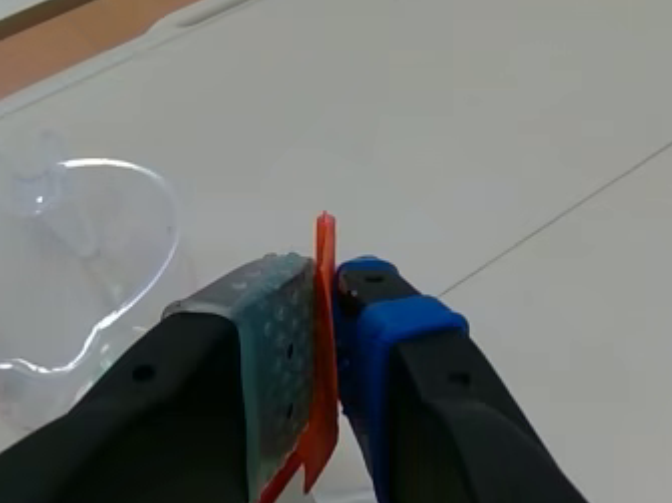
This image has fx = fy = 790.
- the depth at point [498, 313]? Answer in millimeters. Digits only.
= 333
- What distance is point [666, 485] from the camera at? Answer in millimeters. Digits only.
= 275
- Could you estimate how far point [273, 77] is from the camera? Answer in millimeters. Digits only.
= 456
- distance from camera to point [1, 17]? Answer in millimeters. Digits only.
= 925
- How far off is point [259, 341] from whoever took this picture? Answer in millimeters. Digits only.
= 108
- Can you tell how far point [87, 197] is from the camera? Answer in millimeters. Digits only.
= 296
- camera to point [107, 63] distance pls
Answer in millimeters. Digits only.
= 479
- I'd like to know the distance between point [107, 63] and point [1, 17]. Answer in millimeters. Digits only.
= 532
